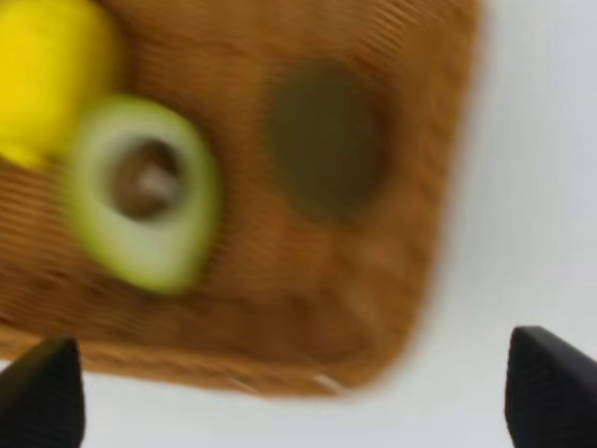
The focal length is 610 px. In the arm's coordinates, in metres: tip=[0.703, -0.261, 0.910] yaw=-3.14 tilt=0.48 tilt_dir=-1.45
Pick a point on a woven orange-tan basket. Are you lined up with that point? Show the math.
Woven orange-tan basket: at (304, 305)
Where the gripper would land: (302, 305)
Offset right in the image ≈ 0.001 m
Offset up in the image ≈ 0.000 m
Image right, in the arm's axes = (cos(yaw), sin(yaw)) = (cos(-3.14), sin(-3.14)) = (-1.000, -0.002)
Image up, in the arm's axes = (-sin(yaw), cos(yaw)) = (0.002, -1.000)
Move = offset right · image right + offset up · image up = 0.001 · (-1.000, -0.002) + 0.000 · (0.002, -1.000) = (-0.001, 0.000) m
New position = tip + move = (0.703, -0.261) + (-0.001, 0.000) = (0.702, -0.261) m
Distance to move = √((-0.001)² + 0.000²) = 0.001 m
Lined up (within 0.02 m)? 0.001 < 0.02, so yes
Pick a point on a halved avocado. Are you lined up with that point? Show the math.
Halved avocado: at (142, 182)
Where the gripper would land: (302, 305)
Offset right in the image ≈ -0.069 m
Offset up in the image ≈ 0.055 m
Image right, in the arm's axes = (cos(yaw), sin(yaw)) = (cos(-3.14), sin(-3.14)) = (-1.000, -0.002)
Image up, in the arm's axes = (-sin(yaw), cos(yaw)) = (0.002, -1.000)
Move = offset right · image right + offset up · image up = -0.069 · (-1.000, -0.002) + 0.055 · (0.002, -1.000) = (0.069, -0.055) m
New position = tip + move = (0.703, -0.261) + (0.069, -0.055) = (0.772, -0.316) m
Distance to move = √(0.069² + (-0.055)²) = 0.088 m
Lined up (within 0.02 m)? 0.088 ≥ 0.02, so no
